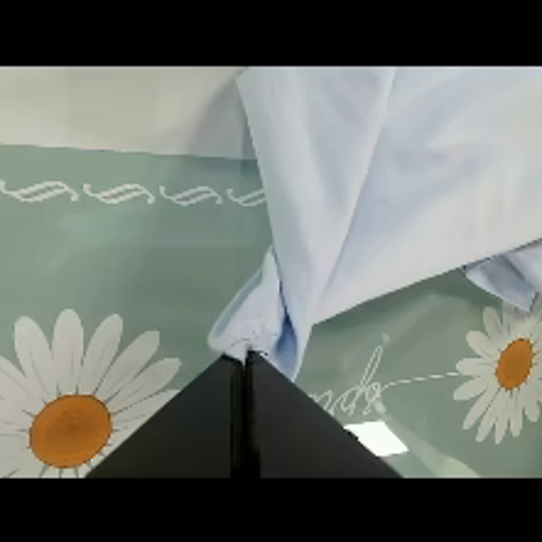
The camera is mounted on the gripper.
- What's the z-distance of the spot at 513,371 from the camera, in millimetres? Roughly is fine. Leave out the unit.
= 435
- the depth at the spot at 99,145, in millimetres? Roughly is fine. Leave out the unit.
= 257
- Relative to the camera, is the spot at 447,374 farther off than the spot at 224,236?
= Yes.
